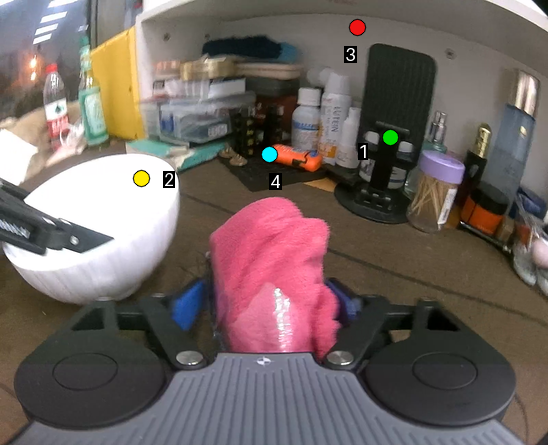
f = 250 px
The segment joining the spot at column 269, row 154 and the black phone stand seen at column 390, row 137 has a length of 147 mm.
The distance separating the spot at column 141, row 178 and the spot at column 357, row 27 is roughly 354 mm.
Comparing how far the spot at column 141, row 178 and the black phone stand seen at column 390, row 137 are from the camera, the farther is the black phone stand seen at column 390, row 137.
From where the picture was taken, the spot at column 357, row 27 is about 272 mm away.
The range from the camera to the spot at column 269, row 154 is 305 mm.
